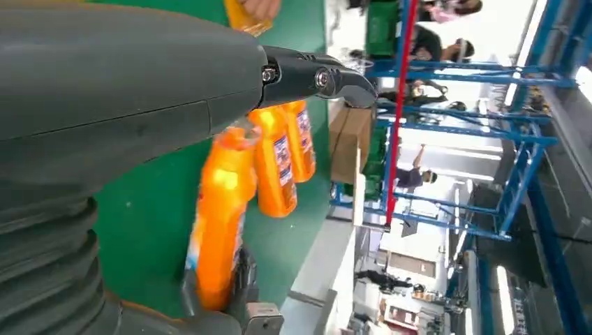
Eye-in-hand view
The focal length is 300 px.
Give me the range from the camera to the point at [265, 23]. [centimetres] Use a full sentence. The camera sees the point at [265, 23] at a depth of 56.2 centimeters.
distance from camera to the point at [186, 231] (centimetres)? Use a full sentence. The point at [186, 231] sits 47.5 centimeters from the camera.
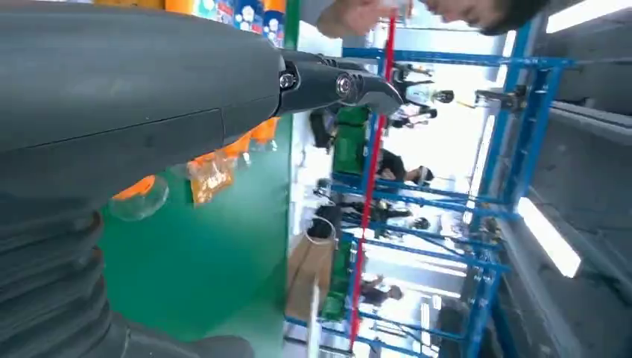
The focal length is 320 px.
Give me the range from the camera to the point at [326, 221]. [centimetres] Use a full sentence. The camera sees the point at [326, 221] at a depth of 111.1 centimeters.
